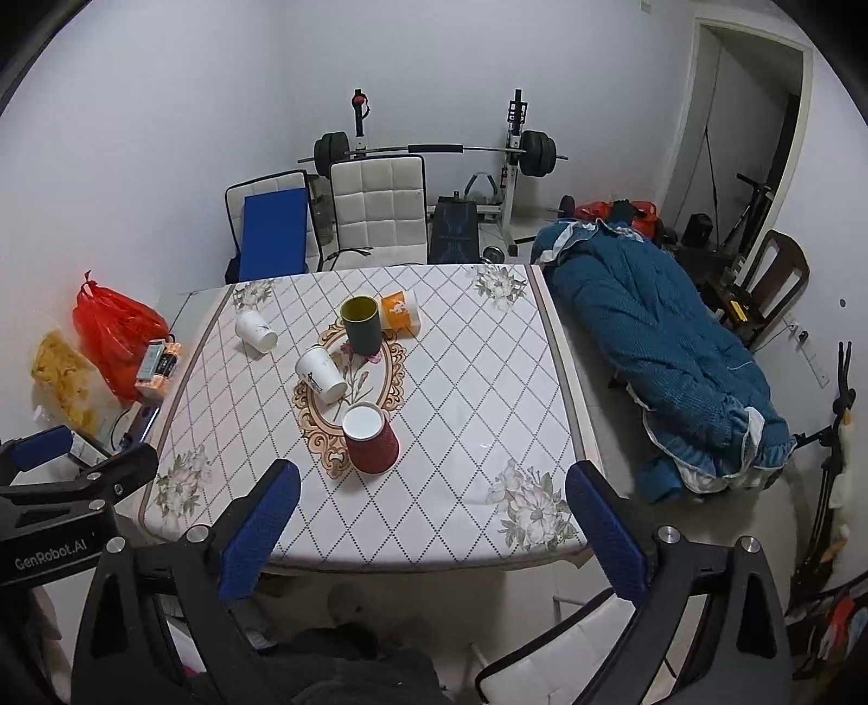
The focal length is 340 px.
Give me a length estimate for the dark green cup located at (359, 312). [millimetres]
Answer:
118 mm
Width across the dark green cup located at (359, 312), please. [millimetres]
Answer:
62 mm
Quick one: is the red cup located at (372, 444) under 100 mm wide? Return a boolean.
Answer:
true
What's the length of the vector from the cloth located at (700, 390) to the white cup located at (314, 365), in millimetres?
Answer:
1163 mm
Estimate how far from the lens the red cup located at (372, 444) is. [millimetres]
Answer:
445 mm
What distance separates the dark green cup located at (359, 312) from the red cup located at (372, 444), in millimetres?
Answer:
278 mm
